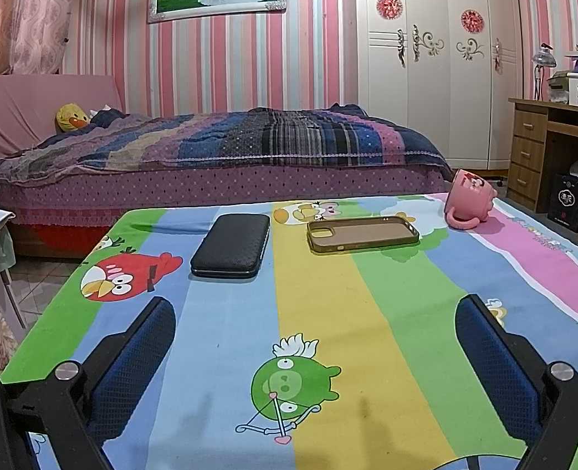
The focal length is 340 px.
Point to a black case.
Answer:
(230, 245)

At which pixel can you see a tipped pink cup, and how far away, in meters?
(471, 198), 0.472 meters

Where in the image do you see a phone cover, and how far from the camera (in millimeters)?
[363, 234], 470 millimeters

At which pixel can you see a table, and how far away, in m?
[369,406], 0.215 m

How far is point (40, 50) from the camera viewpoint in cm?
169.5

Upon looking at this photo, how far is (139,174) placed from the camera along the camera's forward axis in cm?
121.4

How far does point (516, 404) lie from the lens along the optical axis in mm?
64

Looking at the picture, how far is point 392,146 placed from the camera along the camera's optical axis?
120.3 centimetres

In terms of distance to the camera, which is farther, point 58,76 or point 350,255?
point 58,76

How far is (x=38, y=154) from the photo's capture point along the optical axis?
1.338m

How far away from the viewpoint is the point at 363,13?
217.1 centimetres

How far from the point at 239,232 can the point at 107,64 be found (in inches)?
132.20

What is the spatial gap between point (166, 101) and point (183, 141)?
203.4 centimetres

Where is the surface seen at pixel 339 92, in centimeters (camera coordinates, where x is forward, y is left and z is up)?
(298.2, -46.1, 132.2)

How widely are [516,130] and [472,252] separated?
2.202 meters

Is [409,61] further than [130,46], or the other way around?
[130,46]

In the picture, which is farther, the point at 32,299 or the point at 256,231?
the point at 32,299

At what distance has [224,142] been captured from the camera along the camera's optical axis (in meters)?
1.267

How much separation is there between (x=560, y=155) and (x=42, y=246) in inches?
120.19

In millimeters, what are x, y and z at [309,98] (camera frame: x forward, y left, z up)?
(3003, -180, 1257)

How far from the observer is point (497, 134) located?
251.4cm
